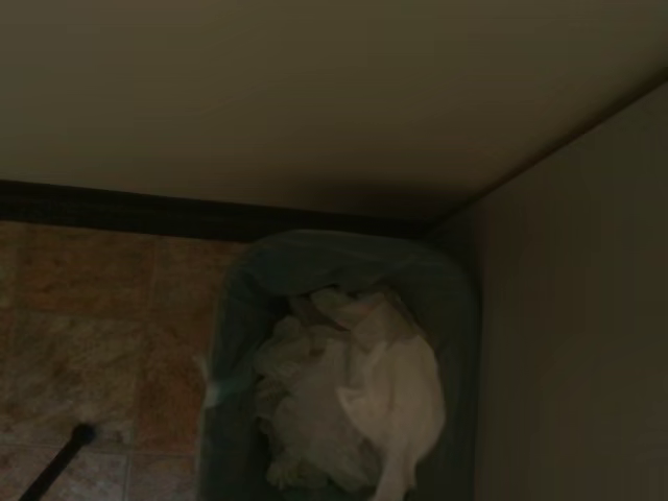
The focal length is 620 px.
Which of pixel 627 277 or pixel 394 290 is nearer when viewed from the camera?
pixel 627 277

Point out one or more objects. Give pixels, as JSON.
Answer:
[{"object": "bin", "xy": [242, 313]}]

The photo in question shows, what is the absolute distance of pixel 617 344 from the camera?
0.399m

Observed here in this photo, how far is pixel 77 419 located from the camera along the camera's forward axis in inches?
43.03

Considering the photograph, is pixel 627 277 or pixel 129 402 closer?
pixel 627 277

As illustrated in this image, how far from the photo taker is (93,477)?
109.0 centimetres

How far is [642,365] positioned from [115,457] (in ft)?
3.158

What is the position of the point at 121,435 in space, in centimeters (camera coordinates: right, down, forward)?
(-38.4, 31.5, 109.4)

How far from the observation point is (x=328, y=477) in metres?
0.827

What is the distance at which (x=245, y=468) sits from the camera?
2.573ft

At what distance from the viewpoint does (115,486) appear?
109.1cm

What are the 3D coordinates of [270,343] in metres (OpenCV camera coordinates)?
(-0.095, 0.119, 0.829)

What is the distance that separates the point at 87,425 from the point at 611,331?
0.955 metres

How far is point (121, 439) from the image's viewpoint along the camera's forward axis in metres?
1.094

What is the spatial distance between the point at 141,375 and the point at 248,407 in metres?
0.383

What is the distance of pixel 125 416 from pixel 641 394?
36.75 inches

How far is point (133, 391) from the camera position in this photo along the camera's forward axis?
1101mm
